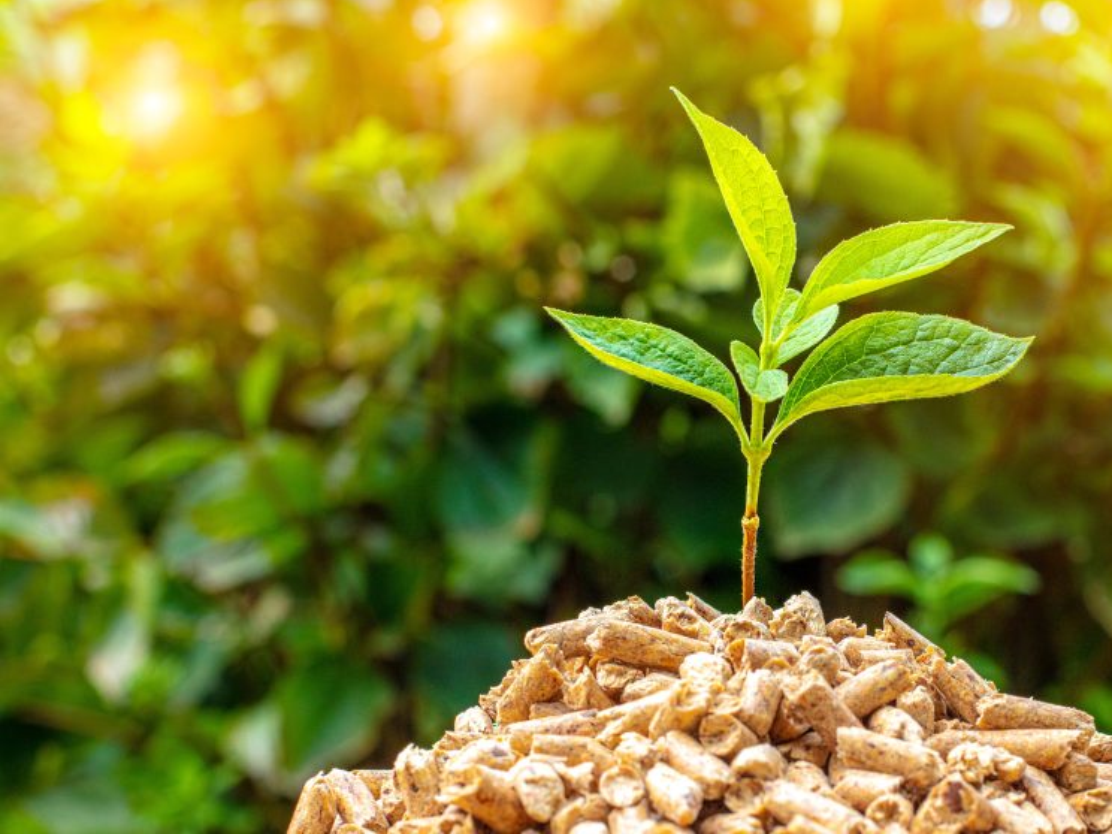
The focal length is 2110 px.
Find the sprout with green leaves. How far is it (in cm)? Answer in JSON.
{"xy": [810, 320], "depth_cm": 30.4}
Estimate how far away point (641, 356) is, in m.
0.29
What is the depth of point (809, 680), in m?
0.28
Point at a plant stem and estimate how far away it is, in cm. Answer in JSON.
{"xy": [755, 482], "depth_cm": 29.9}
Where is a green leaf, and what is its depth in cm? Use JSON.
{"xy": [897, 363], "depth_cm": 29.1}
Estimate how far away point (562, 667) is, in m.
0.30
